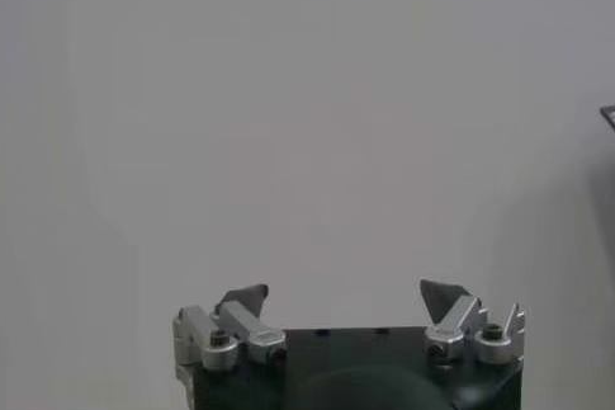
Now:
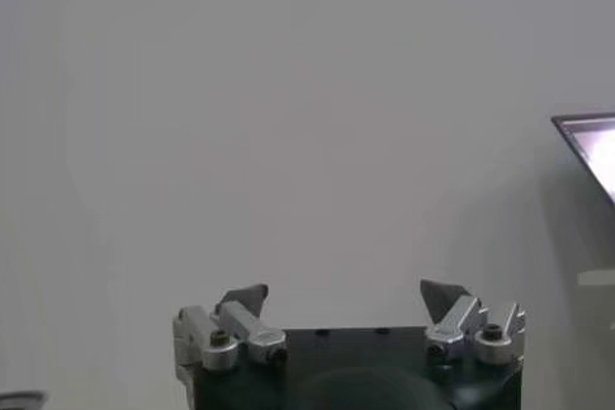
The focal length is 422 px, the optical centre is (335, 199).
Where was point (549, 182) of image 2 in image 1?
[598, 177]
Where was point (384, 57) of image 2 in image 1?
[418, 54]
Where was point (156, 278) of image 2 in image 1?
[197, 292]
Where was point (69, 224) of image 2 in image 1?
[111, 240]
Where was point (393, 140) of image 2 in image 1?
[431, 140]
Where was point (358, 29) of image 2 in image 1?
[389, 27]
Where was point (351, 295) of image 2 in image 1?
[393, 303]
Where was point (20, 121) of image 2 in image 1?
[60, 140]
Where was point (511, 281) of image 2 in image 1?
[561, 283]
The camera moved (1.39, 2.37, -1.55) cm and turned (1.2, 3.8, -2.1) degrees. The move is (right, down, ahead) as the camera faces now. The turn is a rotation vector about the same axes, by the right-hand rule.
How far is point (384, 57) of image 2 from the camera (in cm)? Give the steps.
Same point in image 1: (418, 54)
Lens distortion: small
With the camera's turn undone = (418, 54) rotated by (-1.2, -3.8, 2.1) degrees = (394, 68)
Shift in y = 68 - 57 = 11 px
Pixels from centre = 68 - 199 = -131 px
Depth = (focal length * move down - pixels from centre * move ahead) / shift = (422 * 2.37 - (-131) * (-1.55)) / 11 = (1000.14 - 203.05) / 11 = 797.09 / 11 = 72.5 cm
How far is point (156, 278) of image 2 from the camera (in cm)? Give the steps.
Same point in image 1: (197, 292)
Lens distortion: small
With the camera's turn undone = (197, 292) rotated by (-1.2, -3.8, 2.1) degrees = (161, 298)
Shift in y = 298 - 278 = 20 px
Pixels from centre = 298 - 199 = 99 px
Depth = (focal length * move down - pixels from centre * move ahead) / shift = (422 * 2.37 - 99 * (-1.55)) / 20 = (1000.14 - (-153.45)) / 20 = 1153.59 / 20 = 57.7 cm
